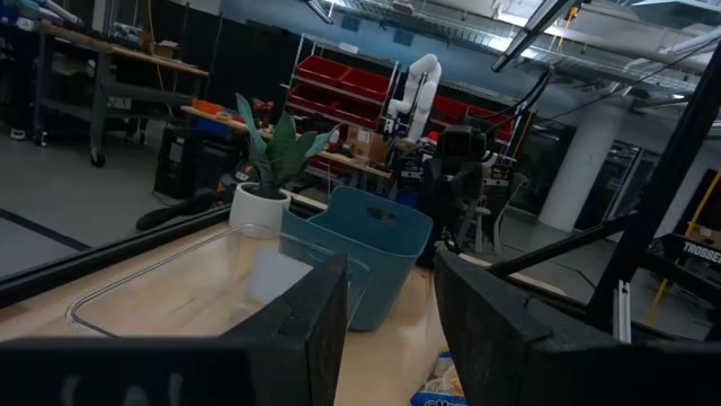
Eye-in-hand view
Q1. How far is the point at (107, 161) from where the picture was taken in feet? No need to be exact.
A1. 11

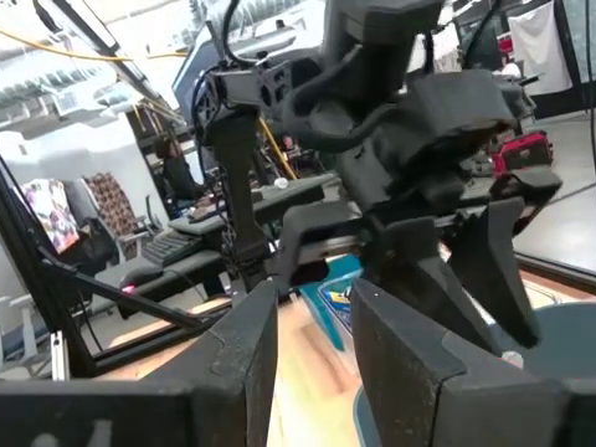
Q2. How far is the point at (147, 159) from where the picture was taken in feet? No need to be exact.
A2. 15

